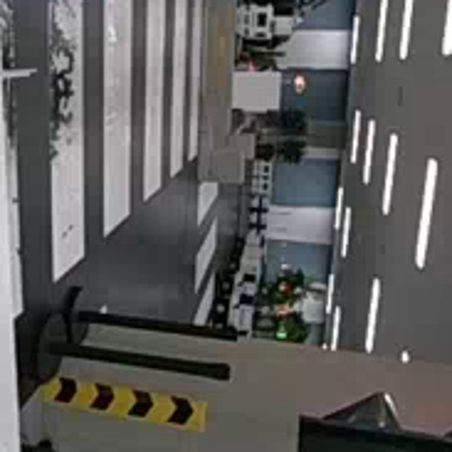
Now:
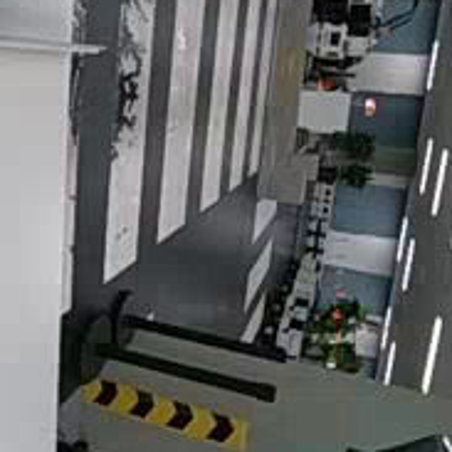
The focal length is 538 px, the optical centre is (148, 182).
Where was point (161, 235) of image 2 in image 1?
[108, 228]
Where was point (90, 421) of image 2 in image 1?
[51, 420]
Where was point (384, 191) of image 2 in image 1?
[319, 163]
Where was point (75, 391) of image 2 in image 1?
[34, 392]
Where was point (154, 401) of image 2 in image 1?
[114, 392]
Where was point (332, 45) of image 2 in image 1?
[259, 26]
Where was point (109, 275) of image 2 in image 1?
[59, 273]
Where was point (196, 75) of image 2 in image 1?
[129, 66]
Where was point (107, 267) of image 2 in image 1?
[56, 266]
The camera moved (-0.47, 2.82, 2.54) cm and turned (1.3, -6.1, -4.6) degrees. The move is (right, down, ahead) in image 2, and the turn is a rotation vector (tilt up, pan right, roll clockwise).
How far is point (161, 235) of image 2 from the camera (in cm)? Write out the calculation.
Match in image 1: (108, 228)
Lens distortion: small
Without the rotation = (108, 228) rotated by (-1.3, 6.1, 4.6) degrees = (161, 239)
Shift in y = 239 - 235 = 4 px, too small to triangulate
Depth by eye ≈ 340.9 cm
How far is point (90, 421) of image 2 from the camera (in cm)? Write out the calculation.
Match in image 1: (51, 420)
Lens distortion: small
Without the rotation = (51, 420) rotated by (-1.3, 6.1, 4.6) degrees = (89, 425)
Shift in y = 425 - 421 = 4 px, too small to triangulate
Depth by eye ≈ 262.3 cm
